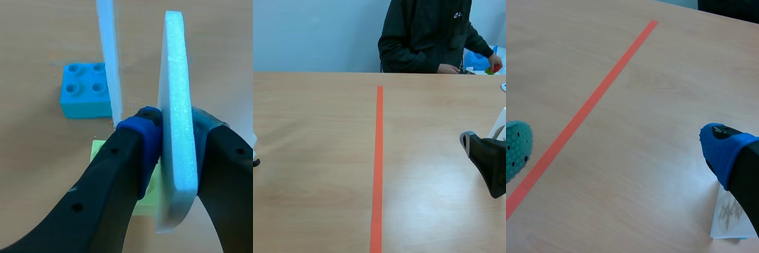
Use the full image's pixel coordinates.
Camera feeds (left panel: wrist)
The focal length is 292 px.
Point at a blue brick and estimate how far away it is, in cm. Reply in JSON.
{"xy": [85, 90], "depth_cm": 17.6}
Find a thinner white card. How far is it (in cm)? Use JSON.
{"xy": [103, 6], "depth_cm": 9.7}
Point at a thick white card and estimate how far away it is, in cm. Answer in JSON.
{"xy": [177, 116], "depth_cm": 9.5}
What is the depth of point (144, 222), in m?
0.159
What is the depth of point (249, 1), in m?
0.258
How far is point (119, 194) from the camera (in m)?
0.083
